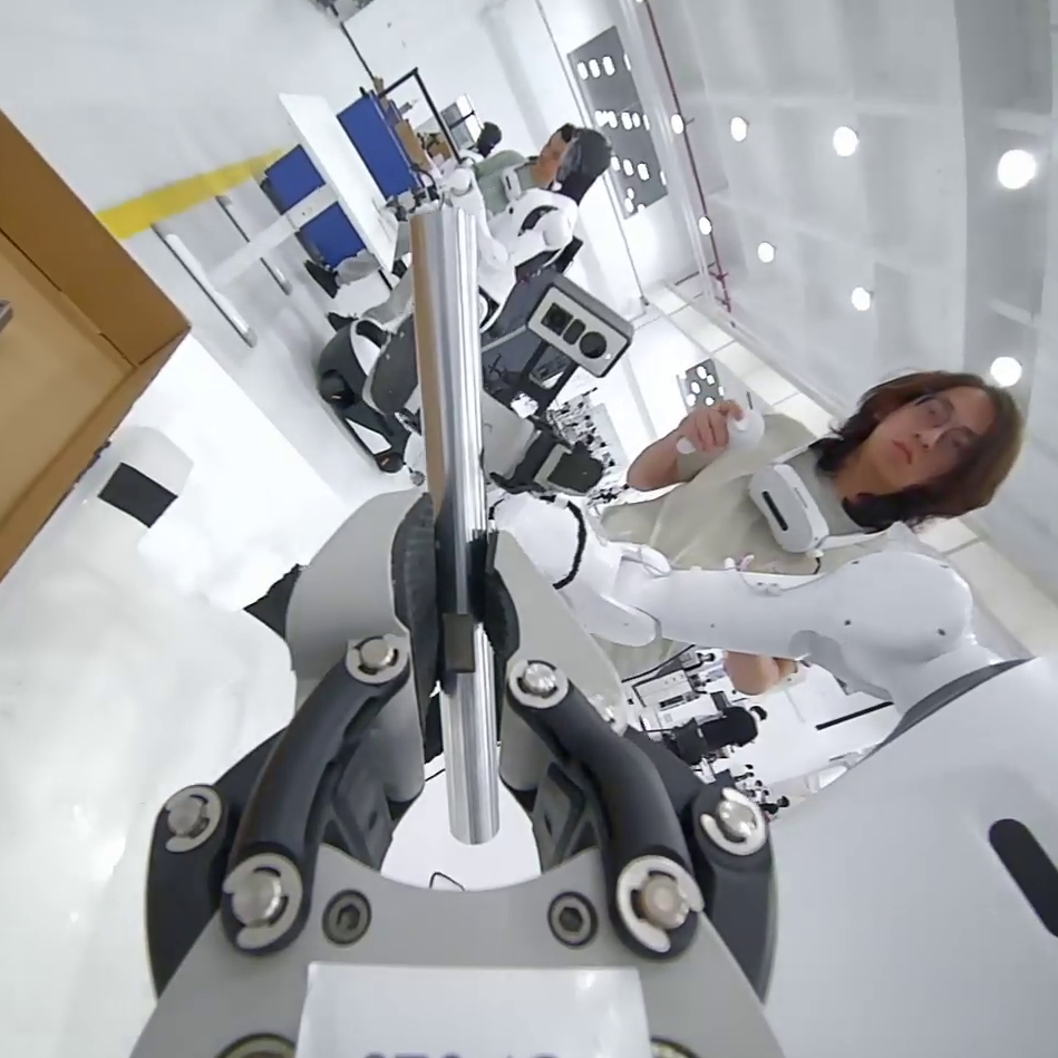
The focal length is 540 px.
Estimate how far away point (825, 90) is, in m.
3.523
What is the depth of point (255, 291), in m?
2.312
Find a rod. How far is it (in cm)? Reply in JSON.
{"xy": [447, 391], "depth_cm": 11.5}
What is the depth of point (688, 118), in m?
5.058
